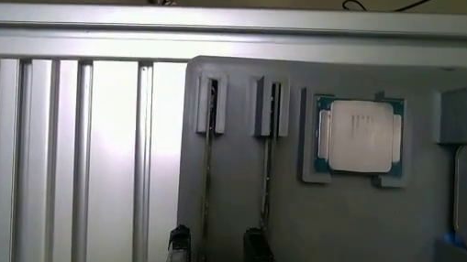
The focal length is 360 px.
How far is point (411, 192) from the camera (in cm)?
22.3
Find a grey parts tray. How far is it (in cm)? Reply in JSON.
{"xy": [350, 223], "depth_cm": 22.3}
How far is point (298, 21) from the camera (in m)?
0.231
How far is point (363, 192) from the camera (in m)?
0.224
